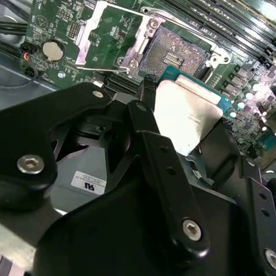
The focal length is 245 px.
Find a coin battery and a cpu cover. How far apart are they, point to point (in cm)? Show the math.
Coin battery: at (52, 50), depth ≈ 24.6 cm
Cpu cover: at (87, 35), depth ≈ 19.4 cm
Gap across the image ≈ 5.2 cm
Depth gap = 24.6 - 19.4 = 5.2 cm
Straight-line distance = sqrt(gap across the image^2 + depth gap^2) = sqrt(5.2^2 + 5.2^2) = 7.4 cm
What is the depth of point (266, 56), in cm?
24.5
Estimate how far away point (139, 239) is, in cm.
6.1
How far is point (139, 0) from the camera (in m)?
0.224
